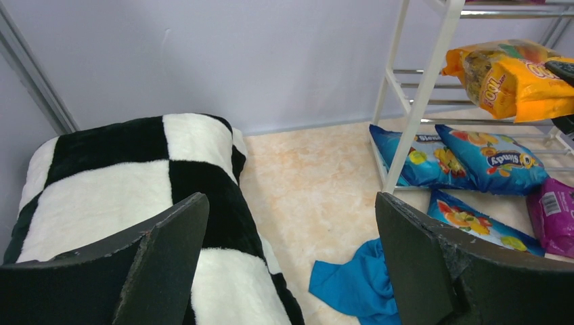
Query: Which is farther from the spot the photo was taken from, point (357, 256) or point (119, 292)?
Result: point (357, 256)
Query: Which object has the greater depth, point (143, 217) or point (189, 200)?
Result: point (143, 217)
Query: Estimate the real-world distance between point (143, 217) and point (119, 292). (Unit: centimetres) Just the number.
Result: 27.7
Query: Depth of point (518, 102) from the viewer (centimetres)? Just the number.
Result: 35.8
